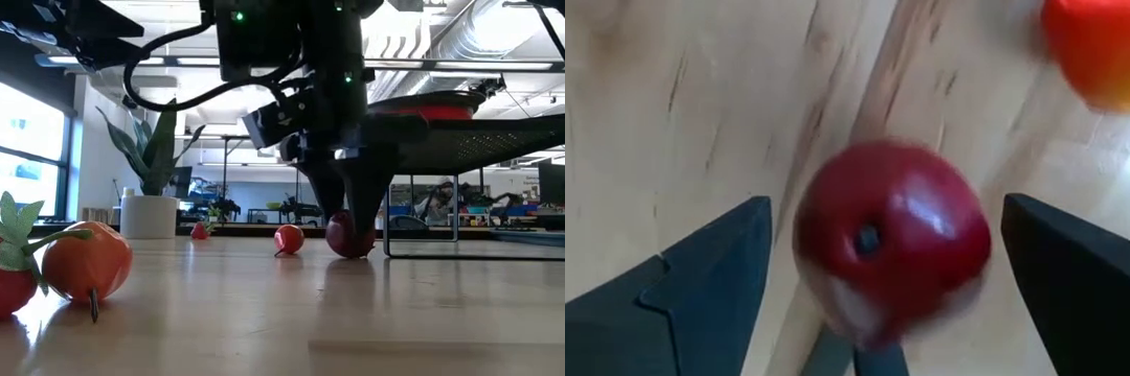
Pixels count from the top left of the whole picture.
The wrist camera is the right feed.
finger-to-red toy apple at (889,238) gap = 1.6 cm.
